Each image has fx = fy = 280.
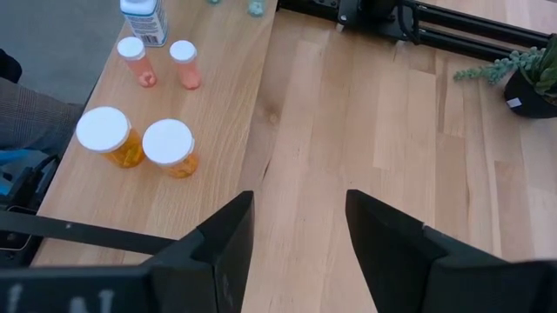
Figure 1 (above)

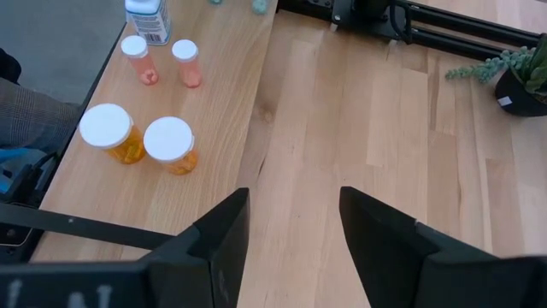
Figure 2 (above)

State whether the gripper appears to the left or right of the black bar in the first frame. Right.
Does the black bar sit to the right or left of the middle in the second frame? Left.
